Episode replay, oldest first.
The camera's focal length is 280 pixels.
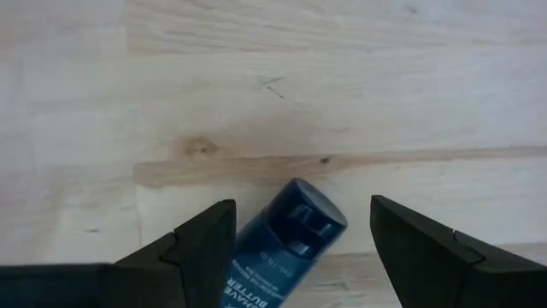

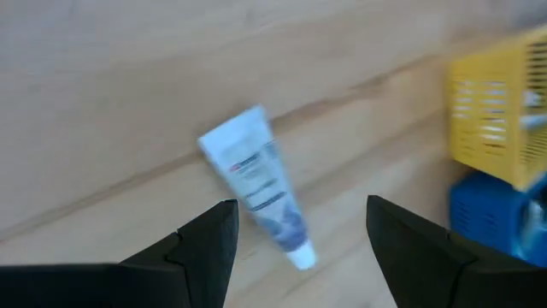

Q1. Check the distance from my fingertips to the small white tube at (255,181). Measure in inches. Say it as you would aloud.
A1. Two inches.

